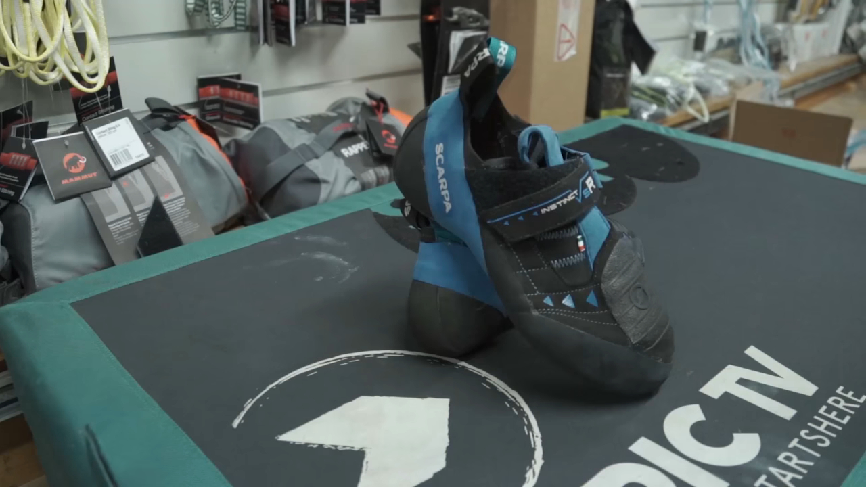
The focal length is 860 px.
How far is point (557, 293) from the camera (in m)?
0.95
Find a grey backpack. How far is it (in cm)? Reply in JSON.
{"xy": [310, 157], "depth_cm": 146.2}
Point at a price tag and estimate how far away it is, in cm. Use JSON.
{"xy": [119, 142], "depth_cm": 130.6}
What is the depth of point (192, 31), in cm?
150.1
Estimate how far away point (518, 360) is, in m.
1.03
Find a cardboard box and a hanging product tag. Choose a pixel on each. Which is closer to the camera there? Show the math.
Cardboard box: pixel (791, 132), depth ≈ 196.9 cm
Hanging product tag: pixel (137, 207), depth ≈ 128.9 cm
Depths: 128.9 < 196.9
Closer: hanging product tag
